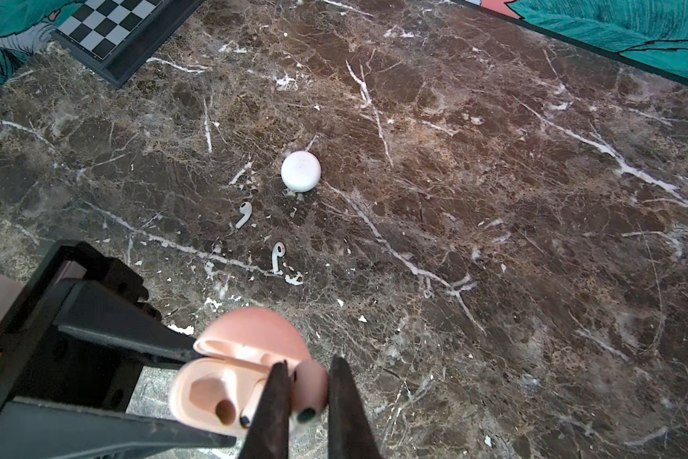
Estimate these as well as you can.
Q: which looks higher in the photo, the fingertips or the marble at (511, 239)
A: the marble at (511, 239)
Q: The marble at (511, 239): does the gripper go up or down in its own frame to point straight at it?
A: down
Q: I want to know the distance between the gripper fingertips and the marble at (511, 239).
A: 13.4in
